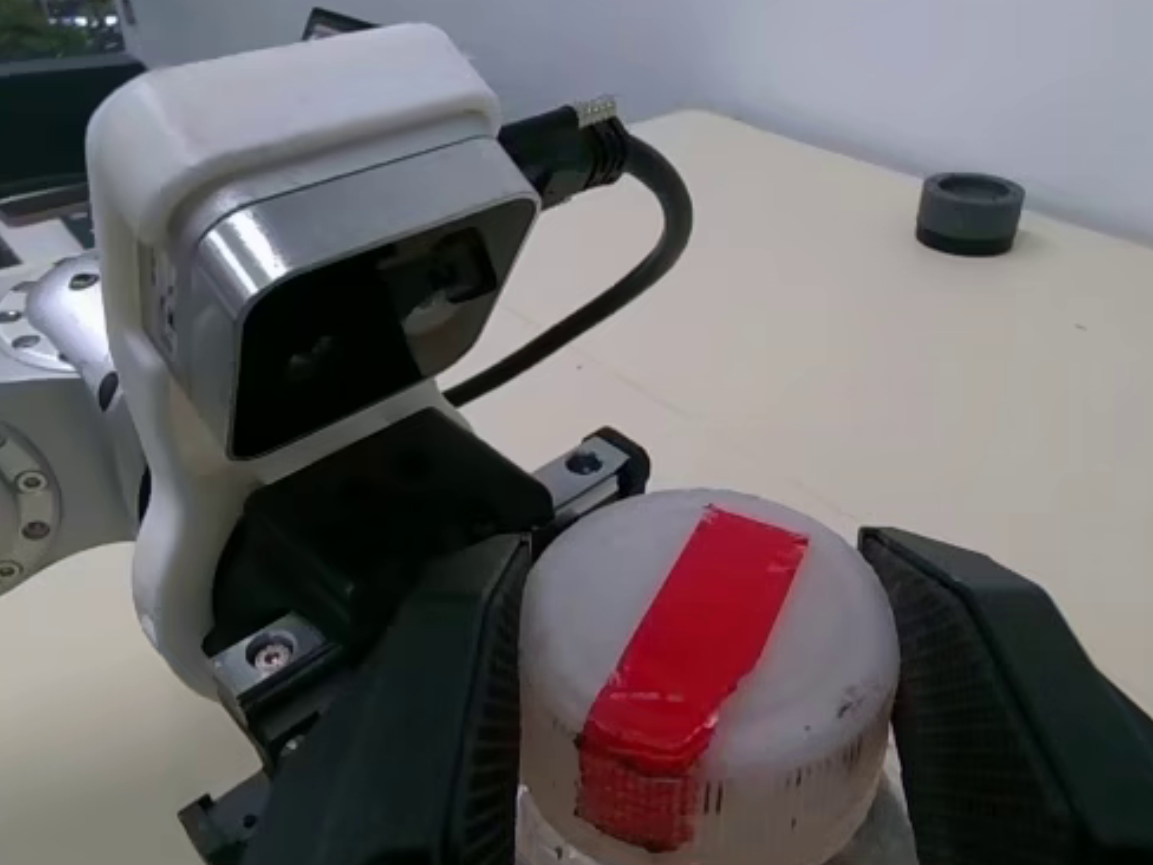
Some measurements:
Question: I'd like the distance from the camera to the red label strip at 700,639.
1) 8.5 cm
2) 24.6 cm
3) 12.1 cm
4) 17.2 cm
Answer: 1)

